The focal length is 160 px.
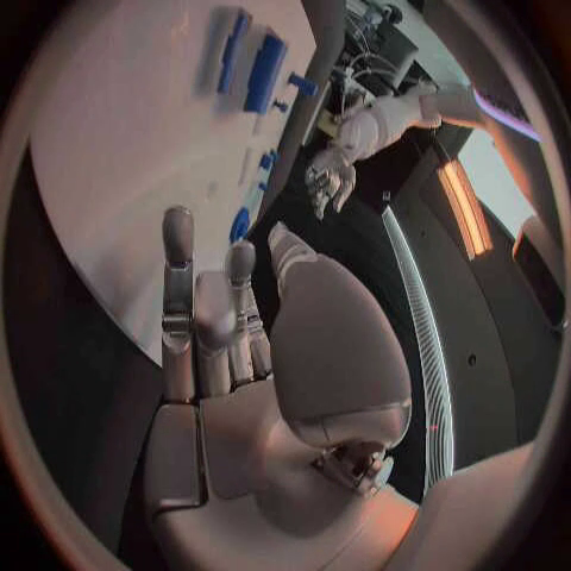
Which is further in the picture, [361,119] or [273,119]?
[361,119]

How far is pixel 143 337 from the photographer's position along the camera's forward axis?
12.7cm

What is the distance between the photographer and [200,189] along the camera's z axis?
138 millimetres

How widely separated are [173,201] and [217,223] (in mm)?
105

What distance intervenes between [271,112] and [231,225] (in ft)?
0.552

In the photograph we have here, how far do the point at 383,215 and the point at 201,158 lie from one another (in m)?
3.511

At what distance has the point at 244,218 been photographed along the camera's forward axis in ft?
0.959

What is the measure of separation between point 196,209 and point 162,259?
5.5 centimetres

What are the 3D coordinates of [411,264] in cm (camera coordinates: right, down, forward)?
(189.8, -23.1, 190.5)

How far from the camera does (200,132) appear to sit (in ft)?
0.317

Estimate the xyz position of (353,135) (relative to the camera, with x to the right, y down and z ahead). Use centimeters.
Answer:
(16.5, -27.4, 28.5)

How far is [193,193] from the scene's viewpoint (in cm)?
12.9

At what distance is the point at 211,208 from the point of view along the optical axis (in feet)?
0.581

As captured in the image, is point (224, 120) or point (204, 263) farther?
point (204, 263)

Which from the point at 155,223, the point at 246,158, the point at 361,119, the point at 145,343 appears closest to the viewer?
the point at 155,223

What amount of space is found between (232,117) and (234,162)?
0.188 feet

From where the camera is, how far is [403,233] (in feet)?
7.163

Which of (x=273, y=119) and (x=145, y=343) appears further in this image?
(x=273, y=119)

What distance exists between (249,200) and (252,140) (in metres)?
0.129

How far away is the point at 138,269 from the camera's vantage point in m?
0.096

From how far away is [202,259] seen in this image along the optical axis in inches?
8.50

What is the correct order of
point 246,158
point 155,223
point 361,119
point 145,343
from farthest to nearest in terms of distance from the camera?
point 361,119
point 246,158
point 145,343
point 155,223

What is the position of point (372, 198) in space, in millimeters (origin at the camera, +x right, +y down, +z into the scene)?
(1690, -1285, 2539)
